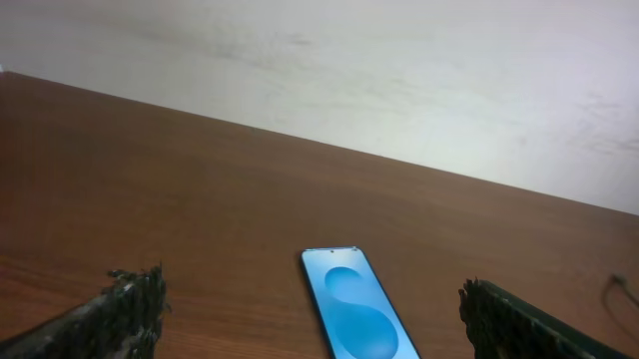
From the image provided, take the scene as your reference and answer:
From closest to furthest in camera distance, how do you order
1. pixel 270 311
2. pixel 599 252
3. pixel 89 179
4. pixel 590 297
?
pixel 270 311
pixel 89 179
pixel 590 297
pixel 599 252

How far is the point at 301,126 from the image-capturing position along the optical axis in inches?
24.05

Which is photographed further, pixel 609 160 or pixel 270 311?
pixel 609 160

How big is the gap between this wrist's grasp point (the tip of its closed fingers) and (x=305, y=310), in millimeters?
218

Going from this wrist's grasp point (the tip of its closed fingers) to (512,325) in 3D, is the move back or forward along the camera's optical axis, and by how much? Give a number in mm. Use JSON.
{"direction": "back", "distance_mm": 18}

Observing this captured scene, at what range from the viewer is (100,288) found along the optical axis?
0.873ft

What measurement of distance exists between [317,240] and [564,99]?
52.6 cm

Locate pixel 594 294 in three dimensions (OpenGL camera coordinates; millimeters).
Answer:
(356, -148, -416)

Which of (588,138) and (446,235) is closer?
(446,235)

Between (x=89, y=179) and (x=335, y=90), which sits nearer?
(x=89, y=179)

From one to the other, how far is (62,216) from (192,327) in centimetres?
18.8

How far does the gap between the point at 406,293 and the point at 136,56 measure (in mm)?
570

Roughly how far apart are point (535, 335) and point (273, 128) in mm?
576

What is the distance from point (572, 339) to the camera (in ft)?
0.210

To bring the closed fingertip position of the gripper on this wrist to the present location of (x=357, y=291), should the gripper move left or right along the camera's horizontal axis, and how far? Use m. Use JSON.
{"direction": "right", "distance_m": 0.038}

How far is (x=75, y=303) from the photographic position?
9.87 inches

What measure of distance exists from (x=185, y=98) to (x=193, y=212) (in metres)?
0.304

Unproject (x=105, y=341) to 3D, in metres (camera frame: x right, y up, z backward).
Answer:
(-0.050, -0.038, -0.075)

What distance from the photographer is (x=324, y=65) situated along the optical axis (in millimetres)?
556

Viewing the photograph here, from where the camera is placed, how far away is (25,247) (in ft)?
0.928

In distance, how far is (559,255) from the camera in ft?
1.565

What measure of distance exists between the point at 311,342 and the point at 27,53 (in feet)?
2.225

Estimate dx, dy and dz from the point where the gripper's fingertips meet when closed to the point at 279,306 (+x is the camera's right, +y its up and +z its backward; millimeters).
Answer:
(-36, -80, -197)

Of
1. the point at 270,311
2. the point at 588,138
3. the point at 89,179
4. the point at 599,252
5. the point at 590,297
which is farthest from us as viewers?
the point at 588,138

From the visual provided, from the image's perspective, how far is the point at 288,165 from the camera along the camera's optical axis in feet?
1.711

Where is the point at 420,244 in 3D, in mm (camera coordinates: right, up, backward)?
(131, -84, -422)

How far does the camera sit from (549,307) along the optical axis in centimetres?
37.4
